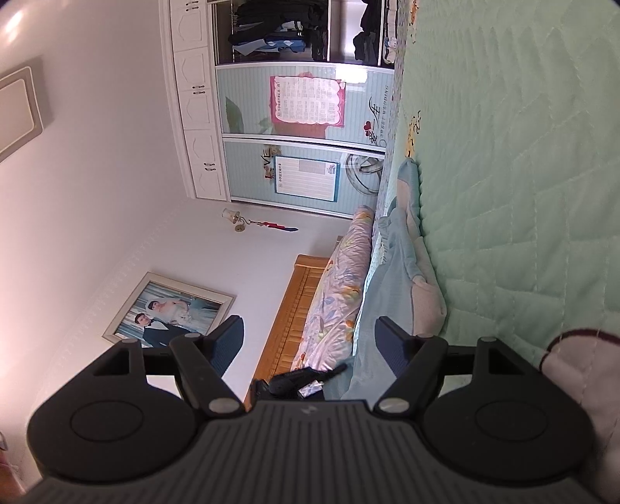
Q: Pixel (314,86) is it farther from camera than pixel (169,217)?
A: no
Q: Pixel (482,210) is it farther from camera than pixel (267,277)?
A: no
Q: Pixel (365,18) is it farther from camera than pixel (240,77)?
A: no
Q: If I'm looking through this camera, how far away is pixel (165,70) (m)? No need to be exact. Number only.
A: 2.1
